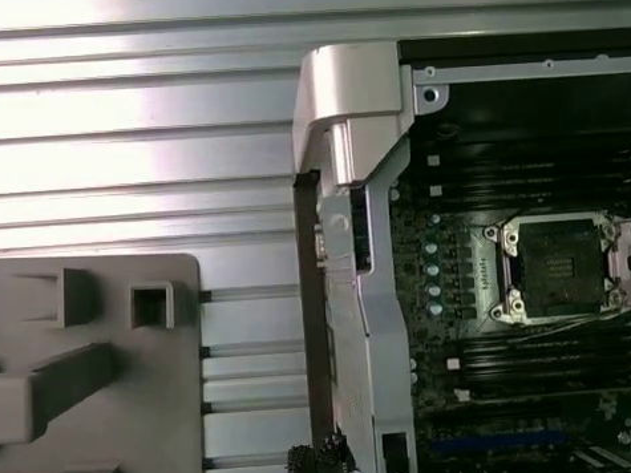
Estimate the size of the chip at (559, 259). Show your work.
Actual span ≈ 6.5 cm
Opposite edges: (557, 222), (562, 315)
Span in pixels = √((562 - 557)² + (315 - 222)²) = 93 px
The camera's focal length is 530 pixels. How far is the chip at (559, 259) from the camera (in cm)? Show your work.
Distance from the camera = focal length · actual span / span in pixels = 530 · 6.5 / 93 = 37.0 cm
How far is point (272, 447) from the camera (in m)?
0.38
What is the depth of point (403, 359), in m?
0.21
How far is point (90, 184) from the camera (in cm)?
37.9
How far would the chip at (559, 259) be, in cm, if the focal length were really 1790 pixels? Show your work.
Distance from the camera = focal length · actual span / span in pixels = 1790 · 6.5 / 93 = 125.1 cm
